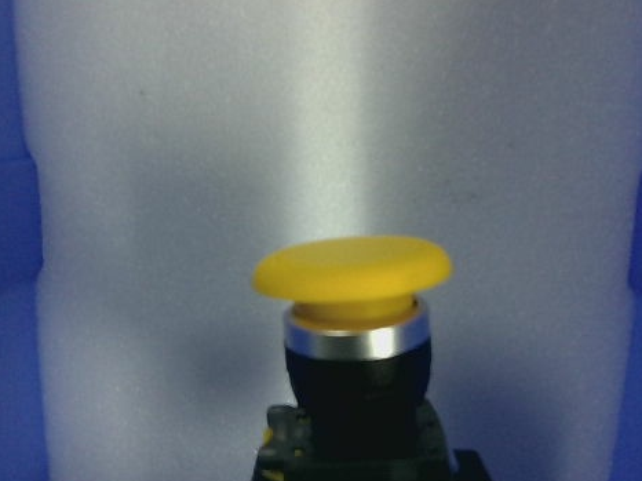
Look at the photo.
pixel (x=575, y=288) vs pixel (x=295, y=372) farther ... pixel (x=575, y=288)
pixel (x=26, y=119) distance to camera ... 7.1in
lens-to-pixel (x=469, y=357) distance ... 7.4in
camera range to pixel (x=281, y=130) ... 7.0in
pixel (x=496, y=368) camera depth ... 7.4in
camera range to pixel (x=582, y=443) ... 7.5in
